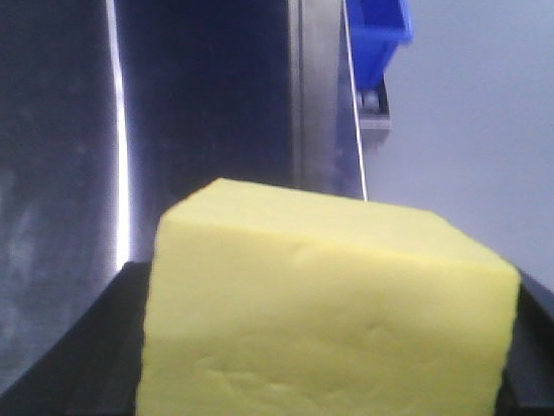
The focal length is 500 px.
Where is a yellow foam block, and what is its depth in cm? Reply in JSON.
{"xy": [323, 285], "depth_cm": 7.7}
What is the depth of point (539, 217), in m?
1.219
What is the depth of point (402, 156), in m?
1.242
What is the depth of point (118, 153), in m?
0.317
